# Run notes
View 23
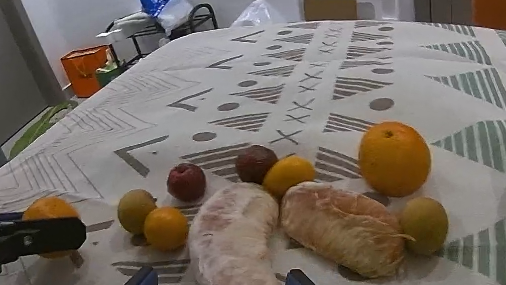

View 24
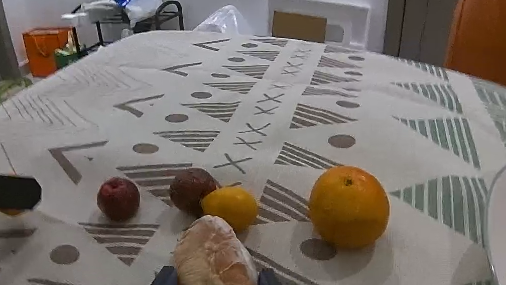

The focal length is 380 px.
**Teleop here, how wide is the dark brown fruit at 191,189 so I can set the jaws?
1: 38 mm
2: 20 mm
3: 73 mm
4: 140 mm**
2: 20 mm

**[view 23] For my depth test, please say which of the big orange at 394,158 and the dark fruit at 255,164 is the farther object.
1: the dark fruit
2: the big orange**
1: the dark fruit

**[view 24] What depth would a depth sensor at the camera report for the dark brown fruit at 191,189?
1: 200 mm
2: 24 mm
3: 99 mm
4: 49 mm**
1: 200 mm

